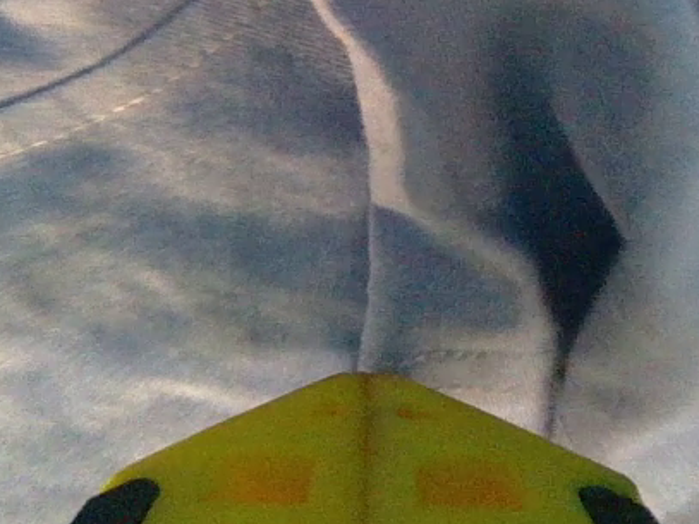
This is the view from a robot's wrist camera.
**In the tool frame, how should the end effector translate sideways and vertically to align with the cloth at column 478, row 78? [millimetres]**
right: 13 mm, up: 46 mm

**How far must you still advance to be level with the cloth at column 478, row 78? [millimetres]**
10 mm

